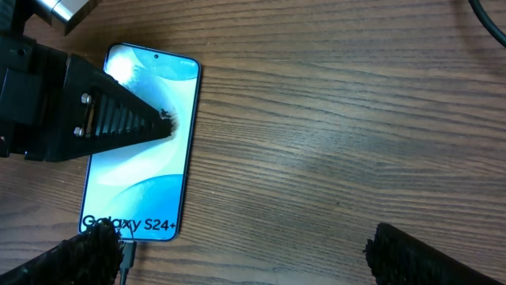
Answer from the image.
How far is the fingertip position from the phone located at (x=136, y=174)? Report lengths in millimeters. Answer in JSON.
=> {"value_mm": 152}
